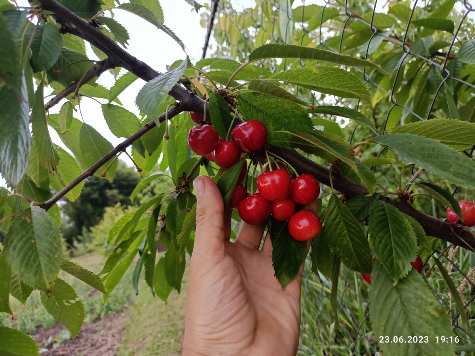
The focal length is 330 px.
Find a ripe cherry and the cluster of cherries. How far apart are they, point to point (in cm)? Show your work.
Ripe cherry: at (249, 135), depth ≈ 21.5 cm
Cluster of cherries: at (268, 181), depth ≈ 22.3 cm
Offset across the image ≈ 3.3 cm
Depth offset = 22.3 - 21.5 = 0.8 cm
Distance = √(offset across the image² + depth offset²) = √(3.3² + 0.8²) = 3.4 cm
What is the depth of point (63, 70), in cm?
25.0
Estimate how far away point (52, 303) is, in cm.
25.7
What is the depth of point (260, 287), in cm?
31.3
